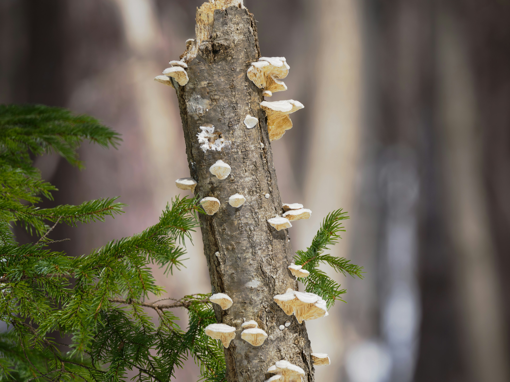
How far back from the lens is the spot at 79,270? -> 277 millimeters
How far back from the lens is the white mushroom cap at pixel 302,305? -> 288 millimeters
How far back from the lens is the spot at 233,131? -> 305 millimeters
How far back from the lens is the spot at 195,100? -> 304 millimeters
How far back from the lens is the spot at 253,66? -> 299 millimeters
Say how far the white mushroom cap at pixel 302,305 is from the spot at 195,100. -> 199 millimeters
